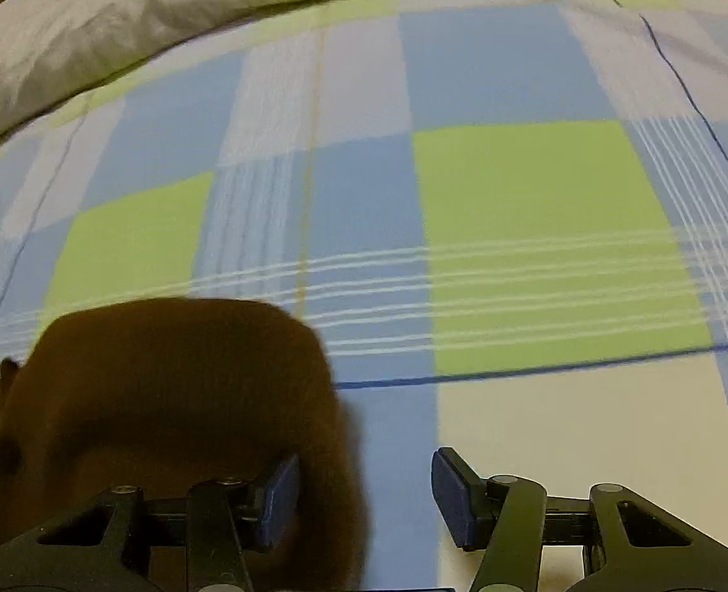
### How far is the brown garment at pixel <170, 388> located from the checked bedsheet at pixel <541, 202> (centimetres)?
21.1

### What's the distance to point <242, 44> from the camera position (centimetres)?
42.2

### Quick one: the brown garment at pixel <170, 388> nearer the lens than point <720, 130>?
yes

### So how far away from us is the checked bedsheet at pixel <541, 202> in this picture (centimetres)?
25.3

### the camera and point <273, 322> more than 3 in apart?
yes

